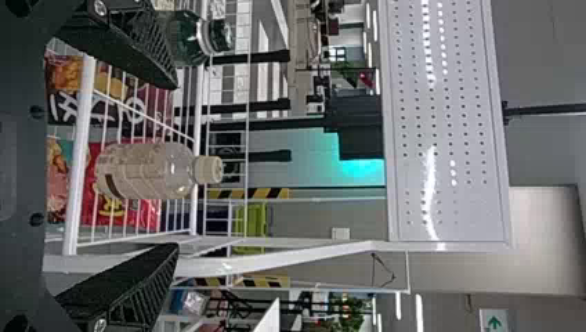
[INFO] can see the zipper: no
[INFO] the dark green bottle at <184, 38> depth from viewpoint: 0.35 metres
